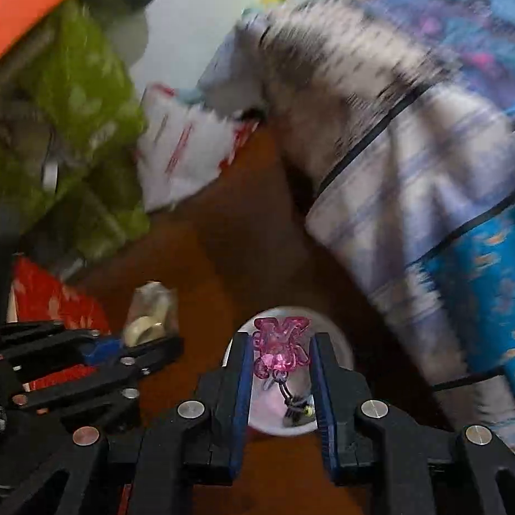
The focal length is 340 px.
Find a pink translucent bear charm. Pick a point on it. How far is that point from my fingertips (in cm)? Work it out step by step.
Where the fingertips would meet: at (278, 354), depth ≈ 12.9 cm
Pink translucent bear charm: at (278, 344), depth ≈ 12.9 cm
Forward = object depth − fingertip depth = 12.9 − 12.9 = 0.0 cm
Right of the fingertips ≈ 0.0 cm
Down from the fingertips ≈ -0.4 cm
Distance = √(forward² + right² + down²) = √(0.0² + 0.0² + (-0.4)²) = 0.4 cm
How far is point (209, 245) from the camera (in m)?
0.809
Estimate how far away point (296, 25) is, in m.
0.319
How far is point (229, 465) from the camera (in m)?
0.065
